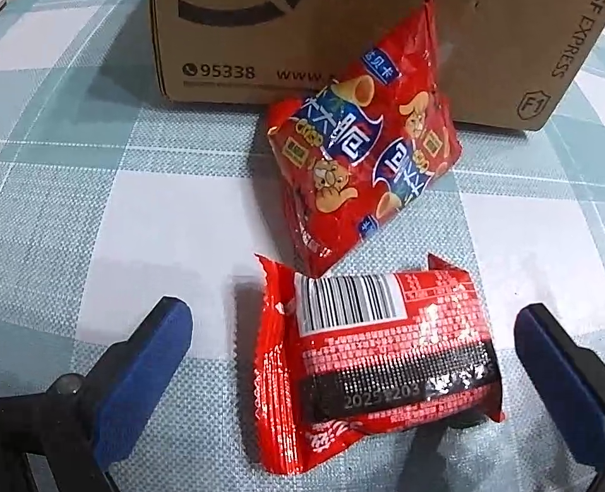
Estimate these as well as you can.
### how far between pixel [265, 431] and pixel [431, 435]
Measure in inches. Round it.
2in.

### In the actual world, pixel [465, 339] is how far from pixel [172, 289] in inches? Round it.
4in.

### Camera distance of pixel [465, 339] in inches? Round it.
4in.

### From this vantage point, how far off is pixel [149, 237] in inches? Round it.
5in.

